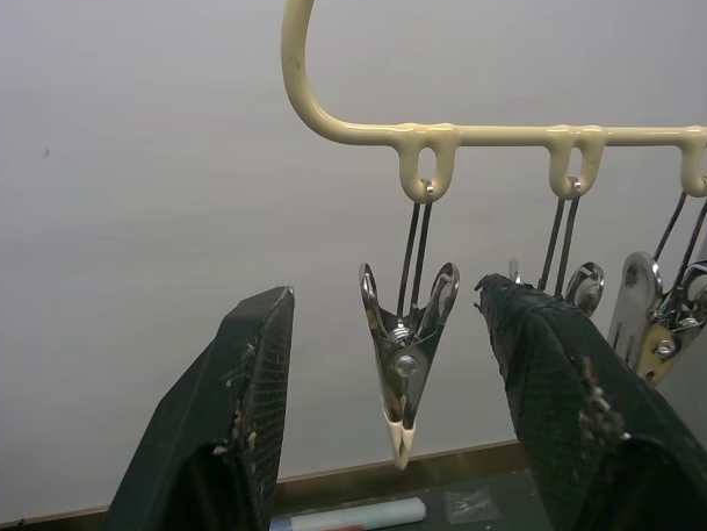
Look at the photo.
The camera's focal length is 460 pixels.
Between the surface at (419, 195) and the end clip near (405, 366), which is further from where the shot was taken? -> The surface at (419, 195).
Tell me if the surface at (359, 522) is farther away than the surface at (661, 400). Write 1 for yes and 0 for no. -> 1
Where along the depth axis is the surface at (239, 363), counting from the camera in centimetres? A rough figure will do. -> 7 cm.
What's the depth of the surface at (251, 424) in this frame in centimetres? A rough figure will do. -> 7 cm.
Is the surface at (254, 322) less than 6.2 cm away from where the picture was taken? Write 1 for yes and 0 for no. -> 0
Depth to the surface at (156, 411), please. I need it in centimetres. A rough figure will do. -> 7 cm.
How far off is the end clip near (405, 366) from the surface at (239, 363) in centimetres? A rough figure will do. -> 7 cm.
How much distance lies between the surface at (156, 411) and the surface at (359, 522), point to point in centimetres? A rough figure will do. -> 103 cm.
